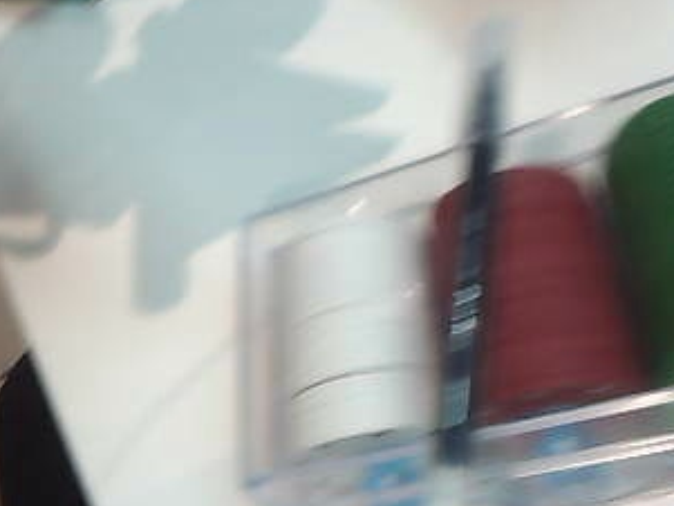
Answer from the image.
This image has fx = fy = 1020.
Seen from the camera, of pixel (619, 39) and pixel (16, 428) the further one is pixel (16, 428).
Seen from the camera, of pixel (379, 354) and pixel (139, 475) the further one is pixel (139, 475).
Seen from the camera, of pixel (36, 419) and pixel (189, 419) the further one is pixel (36, 419).
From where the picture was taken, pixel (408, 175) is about 11.7 inches away.
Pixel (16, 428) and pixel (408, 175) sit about 45.4 inches from each other.
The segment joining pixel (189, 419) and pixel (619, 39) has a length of 6.3 inches.
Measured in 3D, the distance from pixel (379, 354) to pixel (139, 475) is 3.6 inches.
